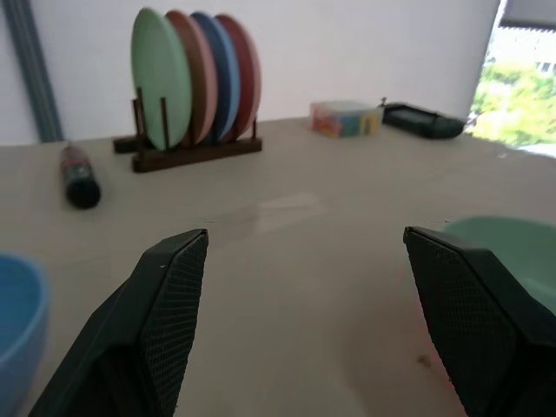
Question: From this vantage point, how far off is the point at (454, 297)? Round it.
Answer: 8 cm

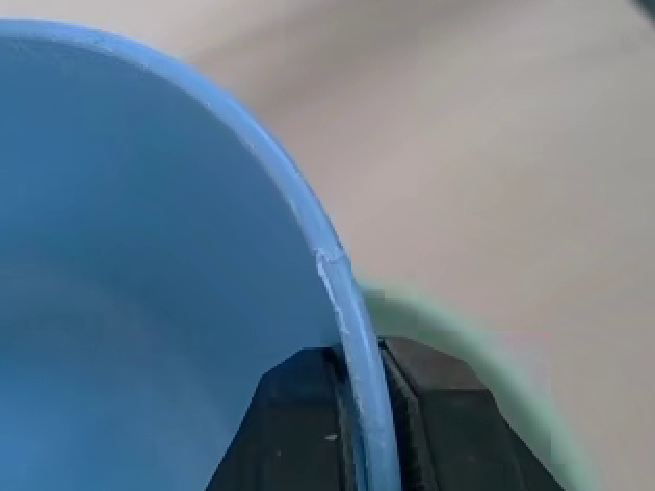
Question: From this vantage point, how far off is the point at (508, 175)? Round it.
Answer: 25 cm

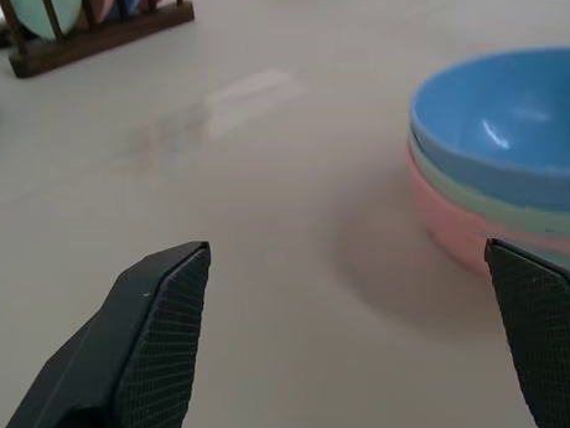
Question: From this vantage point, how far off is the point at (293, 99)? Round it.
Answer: 41 cm

